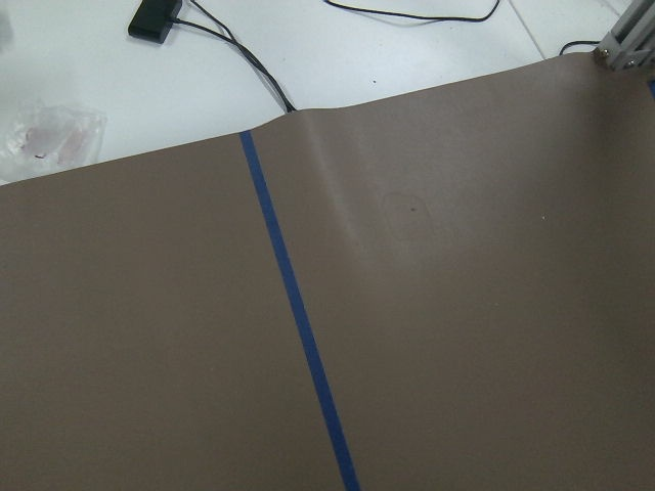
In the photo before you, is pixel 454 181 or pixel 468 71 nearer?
pixel 454 181

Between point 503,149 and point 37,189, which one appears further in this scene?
point 503,149

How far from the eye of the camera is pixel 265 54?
60.1 centimetres

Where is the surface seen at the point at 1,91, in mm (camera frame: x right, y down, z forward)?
(-387, -185, 560)

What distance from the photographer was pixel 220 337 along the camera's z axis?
37.3 cm

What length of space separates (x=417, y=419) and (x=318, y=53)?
1.507ft

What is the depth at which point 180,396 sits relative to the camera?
35.7 centimetres

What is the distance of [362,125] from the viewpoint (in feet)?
1.465

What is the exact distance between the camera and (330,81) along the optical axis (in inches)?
23.34

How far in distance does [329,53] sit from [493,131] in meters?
0.260

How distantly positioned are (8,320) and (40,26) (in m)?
0.423

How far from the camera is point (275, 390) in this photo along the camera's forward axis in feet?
1.187

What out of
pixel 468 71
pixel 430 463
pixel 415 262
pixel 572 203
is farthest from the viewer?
pixel 468 71

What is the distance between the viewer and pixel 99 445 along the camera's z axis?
0.342 metres

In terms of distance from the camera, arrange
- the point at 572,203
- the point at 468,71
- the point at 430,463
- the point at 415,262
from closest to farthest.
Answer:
the point at 430,463 < the point at 415,262 < the point at 572,203 < the point at 468,71

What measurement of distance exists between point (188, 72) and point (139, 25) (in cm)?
8.8

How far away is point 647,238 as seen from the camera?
16.64 inches

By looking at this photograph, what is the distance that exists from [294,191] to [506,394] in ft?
0.788

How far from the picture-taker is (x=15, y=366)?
0.357 m

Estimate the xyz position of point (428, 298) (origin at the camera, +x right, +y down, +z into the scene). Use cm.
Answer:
(8.3, 4.2, 39.3)

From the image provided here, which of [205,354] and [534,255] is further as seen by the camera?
[534,255]

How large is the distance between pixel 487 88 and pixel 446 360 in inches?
10.67

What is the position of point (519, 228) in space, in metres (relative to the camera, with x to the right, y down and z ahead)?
(0.169, -0.017, 0.419)
